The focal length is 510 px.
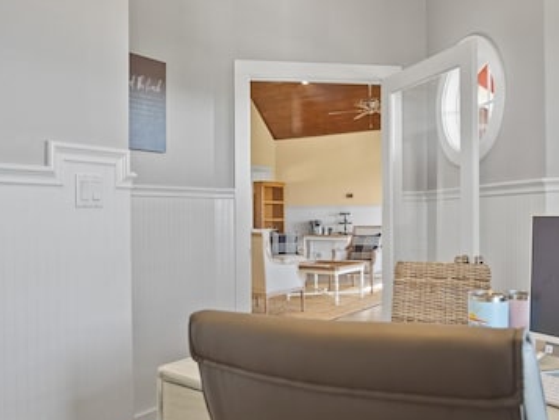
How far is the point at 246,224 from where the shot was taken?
327 cm

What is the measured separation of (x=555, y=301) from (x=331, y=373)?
1.02 m

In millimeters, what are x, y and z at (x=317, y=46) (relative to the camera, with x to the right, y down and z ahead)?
(244, -1068, 3357)

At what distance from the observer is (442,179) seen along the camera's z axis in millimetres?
3100

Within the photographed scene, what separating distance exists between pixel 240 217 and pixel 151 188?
0.65 m

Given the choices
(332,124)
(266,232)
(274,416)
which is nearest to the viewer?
(274,416)

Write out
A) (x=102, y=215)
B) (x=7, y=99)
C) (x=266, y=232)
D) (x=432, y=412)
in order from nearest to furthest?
(x=432, y=412) → (x=7, y=99) → (x=102, y=215) → (x=266, y=232)

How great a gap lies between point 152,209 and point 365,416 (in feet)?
8.00

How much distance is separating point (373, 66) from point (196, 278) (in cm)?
180

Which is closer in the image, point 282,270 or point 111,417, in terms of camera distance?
point 111,417

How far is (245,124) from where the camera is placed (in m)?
3.27

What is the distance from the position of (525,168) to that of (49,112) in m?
2.21

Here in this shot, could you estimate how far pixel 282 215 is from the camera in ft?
37.9

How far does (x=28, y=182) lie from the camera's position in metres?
1.61

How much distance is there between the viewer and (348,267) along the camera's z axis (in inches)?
296

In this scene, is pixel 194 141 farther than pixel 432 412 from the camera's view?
Yes

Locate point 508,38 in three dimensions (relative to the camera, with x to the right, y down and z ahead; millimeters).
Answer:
(1201, -900, 2728)

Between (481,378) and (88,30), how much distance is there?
69.2 inches

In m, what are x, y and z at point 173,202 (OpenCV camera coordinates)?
(-0.62, -0.04, 2.94)

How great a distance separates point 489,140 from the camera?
2.90 metres

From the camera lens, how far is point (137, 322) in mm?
2753

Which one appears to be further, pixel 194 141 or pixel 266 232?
pixel 266 232

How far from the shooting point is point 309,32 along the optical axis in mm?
3343
